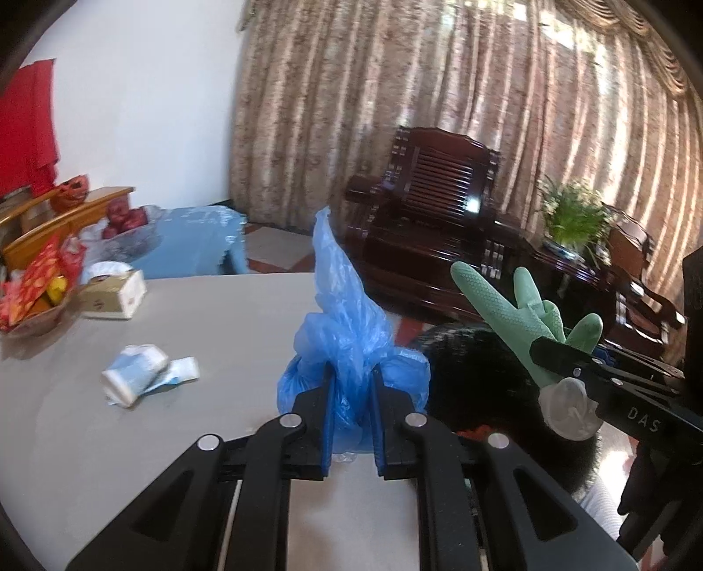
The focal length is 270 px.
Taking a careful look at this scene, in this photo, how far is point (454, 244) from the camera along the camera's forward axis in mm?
1358

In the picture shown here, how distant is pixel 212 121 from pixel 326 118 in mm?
1028

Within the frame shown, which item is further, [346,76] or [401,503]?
[346,76]

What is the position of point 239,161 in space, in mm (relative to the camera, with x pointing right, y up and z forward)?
(-1009, 1241, 2052)

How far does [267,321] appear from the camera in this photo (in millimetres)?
396

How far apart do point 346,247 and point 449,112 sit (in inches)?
47.28

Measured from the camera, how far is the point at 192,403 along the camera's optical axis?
0.251 m

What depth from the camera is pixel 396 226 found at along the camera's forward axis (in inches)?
57.83

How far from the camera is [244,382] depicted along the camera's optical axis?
0.967 feet

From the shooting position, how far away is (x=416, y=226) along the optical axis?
60.73 inches

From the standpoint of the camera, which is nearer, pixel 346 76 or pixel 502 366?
pixel 502 366

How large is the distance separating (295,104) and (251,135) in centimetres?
50.7

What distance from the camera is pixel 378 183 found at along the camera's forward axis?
3.722 feet

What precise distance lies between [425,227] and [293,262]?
85.6 cm

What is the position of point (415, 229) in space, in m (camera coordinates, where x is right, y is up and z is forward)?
(0.372, 0.405, 1.494)

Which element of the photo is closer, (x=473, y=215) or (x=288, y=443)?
(x=288, y=443)

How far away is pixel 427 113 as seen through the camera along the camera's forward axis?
1500mm

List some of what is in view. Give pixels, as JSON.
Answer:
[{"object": "cardboard tissue box", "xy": [116, 296]}]
